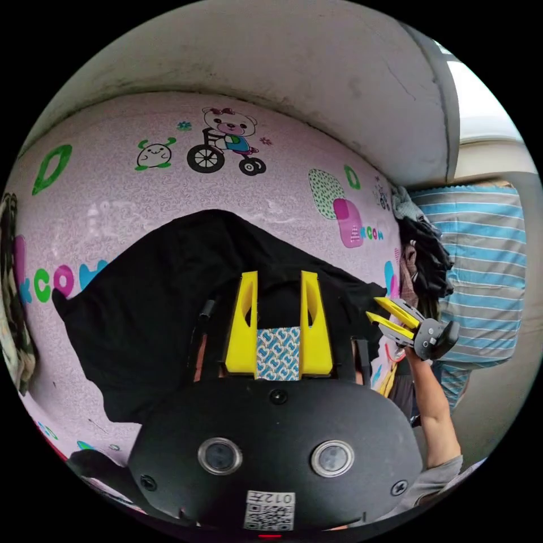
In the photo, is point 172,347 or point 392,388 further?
point 392,388

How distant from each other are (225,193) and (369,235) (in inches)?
20.63

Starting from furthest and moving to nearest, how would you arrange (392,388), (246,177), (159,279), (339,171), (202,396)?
(392,388) → (339,171) → (246,177) → (159,279) → (202,396)

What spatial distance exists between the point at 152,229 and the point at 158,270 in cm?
6.5

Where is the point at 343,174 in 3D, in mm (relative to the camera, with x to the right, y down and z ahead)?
(246, -365, 472)

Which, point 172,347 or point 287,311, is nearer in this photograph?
point 172,347

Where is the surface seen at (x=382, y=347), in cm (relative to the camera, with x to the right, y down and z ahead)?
(50.5, 33.4, 60.3)

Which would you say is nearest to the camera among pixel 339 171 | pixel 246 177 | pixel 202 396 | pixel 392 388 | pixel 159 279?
pixel 202 396

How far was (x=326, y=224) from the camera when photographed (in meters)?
0.391

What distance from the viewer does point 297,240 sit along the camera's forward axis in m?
0.338

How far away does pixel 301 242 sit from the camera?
1.131ft

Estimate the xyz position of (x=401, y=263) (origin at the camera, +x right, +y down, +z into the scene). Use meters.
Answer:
(0.738, -0.076, 0.752)

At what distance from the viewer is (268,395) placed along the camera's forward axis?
0.154 feet

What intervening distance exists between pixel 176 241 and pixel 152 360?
18.1 centimetres

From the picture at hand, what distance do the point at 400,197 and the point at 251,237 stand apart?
3.652 feet

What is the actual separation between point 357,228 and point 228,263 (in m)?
0.446

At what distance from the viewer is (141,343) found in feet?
0.548

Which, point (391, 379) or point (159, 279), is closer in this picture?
point (159, 279)

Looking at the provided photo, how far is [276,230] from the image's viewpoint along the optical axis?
0.311 meters

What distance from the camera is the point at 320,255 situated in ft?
1.229

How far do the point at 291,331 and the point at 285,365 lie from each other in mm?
75

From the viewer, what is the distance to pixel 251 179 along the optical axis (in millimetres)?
286

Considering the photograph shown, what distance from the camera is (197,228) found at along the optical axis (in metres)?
0.220
